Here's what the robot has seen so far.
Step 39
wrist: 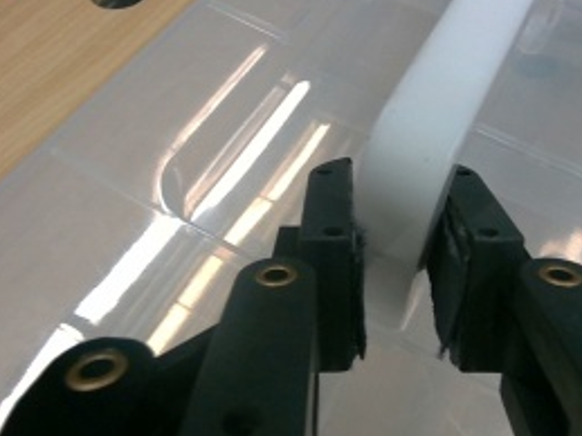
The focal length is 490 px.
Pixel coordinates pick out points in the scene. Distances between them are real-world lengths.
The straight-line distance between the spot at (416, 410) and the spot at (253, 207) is 157 mm.
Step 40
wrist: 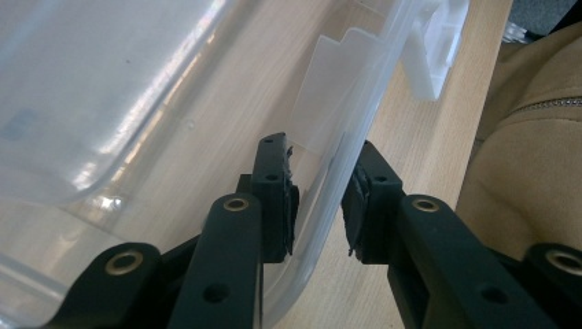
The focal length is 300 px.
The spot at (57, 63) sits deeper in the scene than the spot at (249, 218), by 102 mm.
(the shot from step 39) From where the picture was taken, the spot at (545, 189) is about 313 mm away.
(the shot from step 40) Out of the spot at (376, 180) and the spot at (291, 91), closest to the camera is the spot at (376, 180).
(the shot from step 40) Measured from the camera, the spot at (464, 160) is 197 mm away.
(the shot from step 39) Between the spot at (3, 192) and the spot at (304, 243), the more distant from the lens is the spot at (3, 192).
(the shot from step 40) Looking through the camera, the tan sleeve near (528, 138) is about 173 mm away.
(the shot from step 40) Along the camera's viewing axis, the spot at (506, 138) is 184 mm out.
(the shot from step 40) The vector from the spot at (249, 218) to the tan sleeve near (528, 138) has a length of 182 mm.
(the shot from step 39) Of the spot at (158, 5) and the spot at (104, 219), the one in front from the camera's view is the spot at (104, 219).
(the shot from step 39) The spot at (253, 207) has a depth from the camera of 321 mm.
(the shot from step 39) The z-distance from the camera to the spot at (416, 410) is 256 mm.
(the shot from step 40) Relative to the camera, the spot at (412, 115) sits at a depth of 201 mm.
